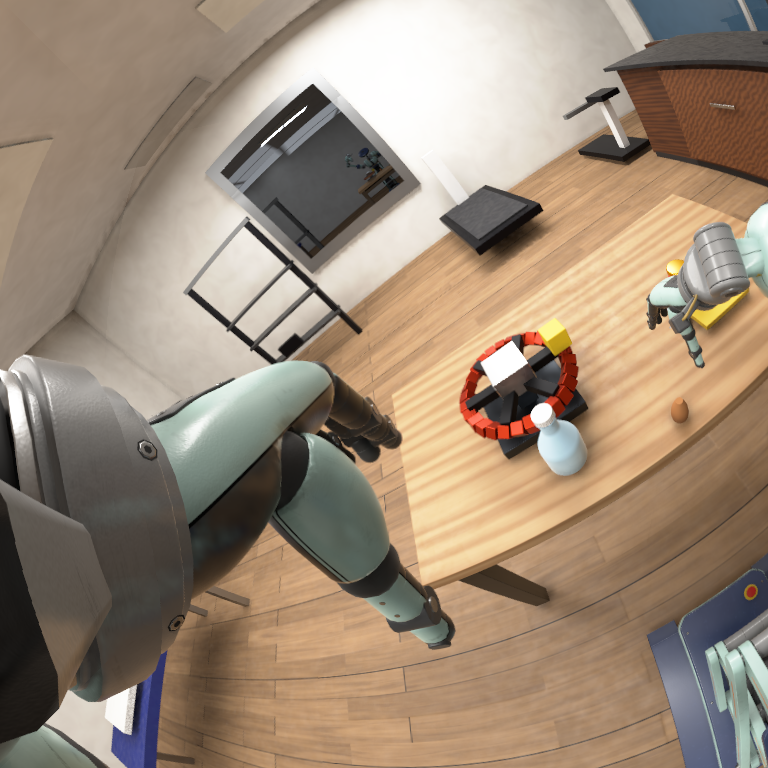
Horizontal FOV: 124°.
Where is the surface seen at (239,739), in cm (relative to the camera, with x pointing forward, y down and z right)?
(137.3, 237.1, -96.4)

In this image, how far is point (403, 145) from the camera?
3345mm

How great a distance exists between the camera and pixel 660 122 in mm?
1754

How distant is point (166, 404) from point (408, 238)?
4.29 metres

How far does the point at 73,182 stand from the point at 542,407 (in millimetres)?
3621

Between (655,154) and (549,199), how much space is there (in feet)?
4.12

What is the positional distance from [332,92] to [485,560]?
13.731 ft

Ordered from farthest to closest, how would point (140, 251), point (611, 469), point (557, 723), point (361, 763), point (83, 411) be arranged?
1. point (140, 251)
2. point (361, 763)
3. point (557, 723)
4. point (611, 469)
5. point (83, 411)

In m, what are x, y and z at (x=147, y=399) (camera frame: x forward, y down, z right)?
(4.542, 0.234, -3.563)

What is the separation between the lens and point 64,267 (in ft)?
9.16

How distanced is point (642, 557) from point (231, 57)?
4809 mm

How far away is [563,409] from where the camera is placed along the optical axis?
65.4 centimetres

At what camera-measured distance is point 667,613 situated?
0.76 meters

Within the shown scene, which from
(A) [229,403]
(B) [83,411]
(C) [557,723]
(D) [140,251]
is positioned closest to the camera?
(B) [83,411]

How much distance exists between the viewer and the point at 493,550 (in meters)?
0.66

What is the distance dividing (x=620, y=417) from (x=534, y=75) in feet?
14.59

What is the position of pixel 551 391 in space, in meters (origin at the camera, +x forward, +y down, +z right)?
(0.660, 0.015, 0.336)

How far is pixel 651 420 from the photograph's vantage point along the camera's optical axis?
0.58 meters

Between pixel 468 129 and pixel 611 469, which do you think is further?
pixel 468 129

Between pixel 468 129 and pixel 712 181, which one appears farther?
pixel 468 129

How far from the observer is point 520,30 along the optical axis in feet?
7.93

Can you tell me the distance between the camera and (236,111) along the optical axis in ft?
9.46

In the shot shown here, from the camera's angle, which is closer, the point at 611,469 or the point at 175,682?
the point at 611,469
